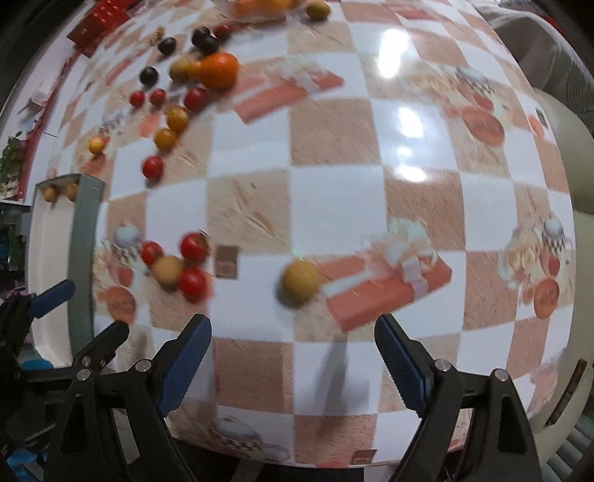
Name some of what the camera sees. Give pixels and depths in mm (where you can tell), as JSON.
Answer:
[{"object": "beige sofa", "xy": [580, 178]}, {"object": "lone tan fruit", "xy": [299, 281], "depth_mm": 140}]

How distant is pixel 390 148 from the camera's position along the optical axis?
0.515ft

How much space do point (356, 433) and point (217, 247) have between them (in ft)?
0.618

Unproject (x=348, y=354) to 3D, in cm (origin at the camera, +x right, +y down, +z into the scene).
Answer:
(3.8, 8.1, 15.1)

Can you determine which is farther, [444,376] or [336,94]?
[336,94]

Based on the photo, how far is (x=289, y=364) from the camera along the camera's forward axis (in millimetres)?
156

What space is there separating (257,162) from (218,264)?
8.3 cm

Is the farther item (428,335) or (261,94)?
(261,94)

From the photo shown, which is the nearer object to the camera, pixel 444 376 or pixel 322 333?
pixel 444 376

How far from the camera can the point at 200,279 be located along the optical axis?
15.7cm

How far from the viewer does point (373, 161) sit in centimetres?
15.8

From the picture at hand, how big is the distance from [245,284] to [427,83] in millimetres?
239

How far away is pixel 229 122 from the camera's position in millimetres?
176

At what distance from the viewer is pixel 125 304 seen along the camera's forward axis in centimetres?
18.0

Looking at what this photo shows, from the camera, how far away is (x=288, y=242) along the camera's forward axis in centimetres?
16.3

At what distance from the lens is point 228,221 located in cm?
16.9

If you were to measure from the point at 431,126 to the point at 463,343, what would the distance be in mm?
178

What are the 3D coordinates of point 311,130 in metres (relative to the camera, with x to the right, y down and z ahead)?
(0.011, -0.085, 0.166)
